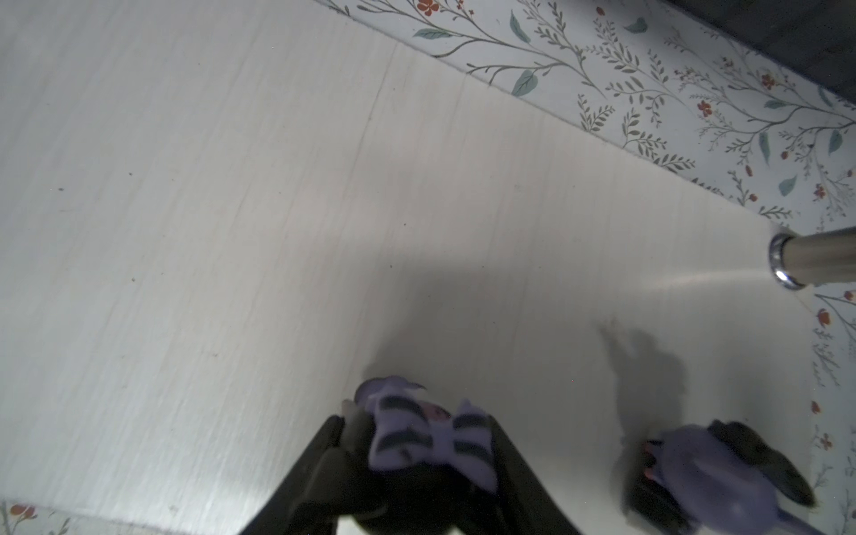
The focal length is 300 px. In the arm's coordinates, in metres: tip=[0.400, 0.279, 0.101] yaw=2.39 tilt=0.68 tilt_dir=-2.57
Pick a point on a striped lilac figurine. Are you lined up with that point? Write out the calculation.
Striped lilac figurine: at (430, 435)
Going straight down, the gripper lands at: (409, 432)
Error right in the image ≈ 0.000 m
Error up in the image ≈ 0.008 m
Image right, in the arm's axes = (cos(yaw), sin(yaw)) = (cos(2.39), sin(2.39)) = (-0.731, 0.683)
Image up, in the arm's axes = (-sin(yaw), cos(yaw)) = (-0.683, -0.731)
Move = error right · image right + error up · image up = 0.000 · (-0.731, 0.683) + 0.008 · (-0.683, -0.731) = (-0.005, -0.006) m
Goal = tip + move = (0.400, 0.279) + (-0.005, -0.006) = (0.395, 0.273) m
Distance to move = √((-0.005)² + (-0.006)²) = 0.008 m
Lined up (within 0.02 m)? 0.008 < 0.02, so yes
